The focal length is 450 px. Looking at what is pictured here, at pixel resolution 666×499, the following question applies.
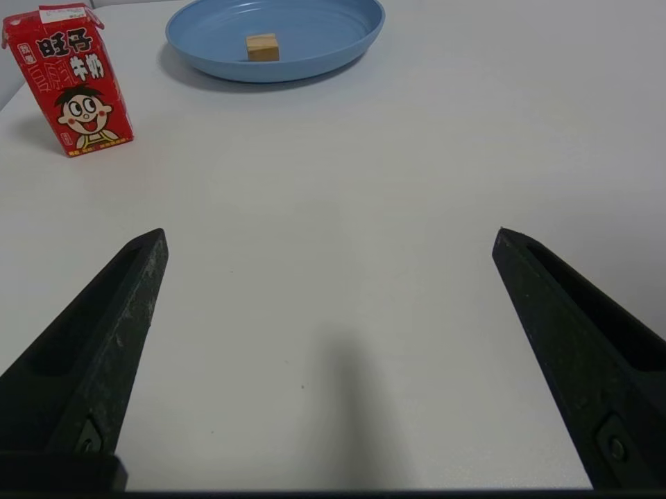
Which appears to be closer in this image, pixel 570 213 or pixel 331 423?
pixel 331 423

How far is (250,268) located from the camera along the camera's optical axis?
0.232 metres

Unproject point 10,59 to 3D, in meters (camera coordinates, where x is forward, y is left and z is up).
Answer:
(0.379, 0.293, 0.173)

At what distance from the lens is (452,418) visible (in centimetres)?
17.7

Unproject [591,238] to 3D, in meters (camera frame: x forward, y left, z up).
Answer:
(0.247, -0.136, 0.006)

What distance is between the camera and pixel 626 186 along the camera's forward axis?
0.907 ft

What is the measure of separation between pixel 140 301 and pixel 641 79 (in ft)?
1.371

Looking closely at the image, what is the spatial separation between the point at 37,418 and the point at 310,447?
123 mm

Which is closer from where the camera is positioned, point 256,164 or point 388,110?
point 256,164

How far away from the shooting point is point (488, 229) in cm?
25.2

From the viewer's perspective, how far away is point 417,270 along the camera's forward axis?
230 millimetres

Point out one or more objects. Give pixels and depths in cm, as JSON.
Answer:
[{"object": "red milk carton", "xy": [68, 80], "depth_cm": 27.0}]

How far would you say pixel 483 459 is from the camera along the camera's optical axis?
167mm

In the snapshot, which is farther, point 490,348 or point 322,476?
point 490,348

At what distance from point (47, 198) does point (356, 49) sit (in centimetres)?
25.9

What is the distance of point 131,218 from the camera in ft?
0.849

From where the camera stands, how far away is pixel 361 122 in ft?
1.082

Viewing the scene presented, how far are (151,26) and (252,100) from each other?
224 millimetres
